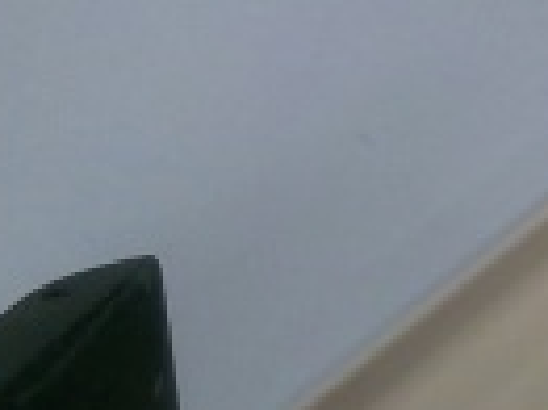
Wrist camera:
pixel (294,278) observed depth (cm) = 20
camera range to pixel (152,31) (cm) = 26
camera depth of pixel (173,303) (cm) = 20
pixel (190,148) depth value (cm) = 23
range to pixel (248,144) (cm) = 23
Euclidean distance pixel (248,144) to pixel (294,278) (cm) = 4
straight-line distance pixel (269,370) to pixel (190,148) (cm) = 7
depth to pixel (236,148) (cm) = 23
